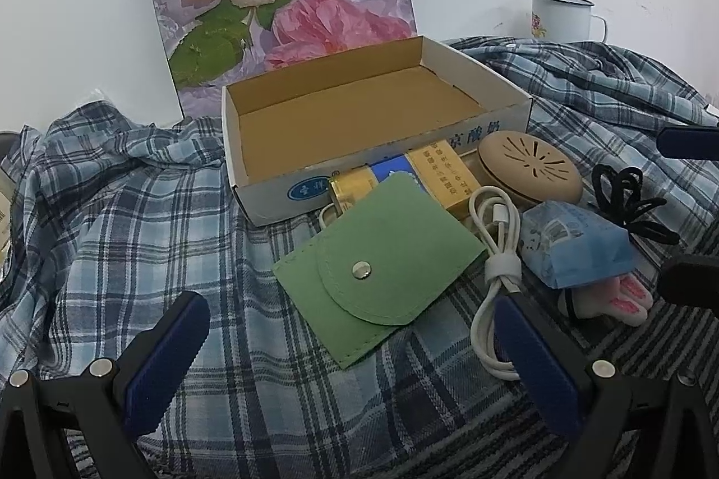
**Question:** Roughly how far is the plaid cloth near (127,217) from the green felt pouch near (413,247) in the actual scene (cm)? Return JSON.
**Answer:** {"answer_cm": 22.4}

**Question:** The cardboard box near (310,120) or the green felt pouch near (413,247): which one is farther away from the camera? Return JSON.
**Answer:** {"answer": "cardboard box"}

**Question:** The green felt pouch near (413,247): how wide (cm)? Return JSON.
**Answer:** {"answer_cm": 9.4}

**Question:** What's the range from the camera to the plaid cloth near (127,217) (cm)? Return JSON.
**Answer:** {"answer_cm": 23.7}

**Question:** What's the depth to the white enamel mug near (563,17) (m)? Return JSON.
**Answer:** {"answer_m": 0.379}

